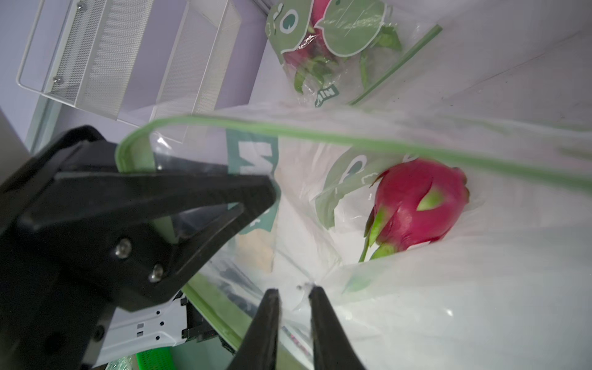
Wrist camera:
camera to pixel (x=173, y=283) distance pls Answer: ~4.0 in
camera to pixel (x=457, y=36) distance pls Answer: ~12.4 in
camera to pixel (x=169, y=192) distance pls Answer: ~3.2 in
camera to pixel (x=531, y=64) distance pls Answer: ~10.0 in
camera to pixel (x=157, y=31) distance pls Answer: ~19.4 in
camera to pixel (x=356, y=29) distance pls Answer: ~14.1 in
